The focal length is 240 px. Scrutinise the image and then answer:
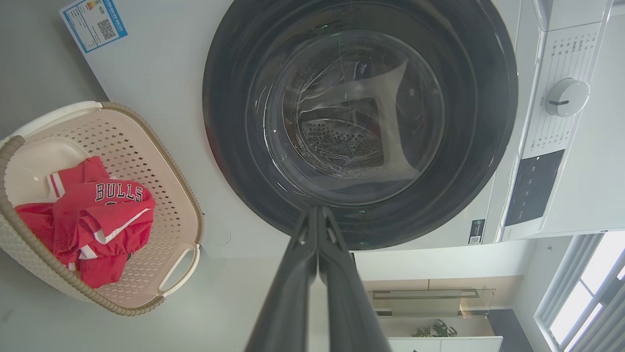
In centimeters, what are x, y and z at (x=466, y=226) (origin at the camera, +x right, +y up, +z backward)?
(25.6, -9.0, -39.6)

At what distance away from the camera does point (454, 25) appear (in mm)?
256

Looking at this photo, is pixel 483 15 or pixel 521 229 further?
pixel 521 229

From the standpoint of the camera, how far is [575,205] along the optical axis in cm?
36.9

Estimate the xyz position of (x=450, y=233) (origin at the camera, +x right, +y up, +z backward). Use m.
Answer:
(0.236, -0.105, -0.408)

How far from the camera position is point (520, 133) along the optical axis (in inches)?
11.82

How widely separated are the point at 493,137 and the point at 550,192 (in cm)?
16.7

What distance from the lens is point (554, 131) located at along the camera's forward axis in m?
0.294

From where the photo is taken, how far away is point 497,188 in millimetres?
348

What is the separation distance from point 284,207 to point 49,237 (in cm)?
30.2

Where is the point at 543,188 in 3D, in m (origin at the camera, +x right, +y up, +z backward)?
(0.346, -0.023, -0.347)

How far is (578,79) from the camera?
25.8cm

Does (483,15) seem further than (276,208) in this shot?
No

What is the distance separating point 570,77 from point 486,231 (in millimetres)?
252

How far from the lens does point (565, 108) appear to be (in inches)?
10.67

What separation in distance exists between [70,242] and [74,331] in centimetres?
21.2

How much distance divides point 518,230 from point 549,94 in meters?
0.239

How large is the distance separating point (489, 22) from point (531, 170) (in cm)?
21.7

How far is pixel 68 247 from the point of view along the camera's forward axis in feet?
0.841

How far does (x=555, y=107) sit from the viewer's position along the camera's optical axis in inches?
10.80
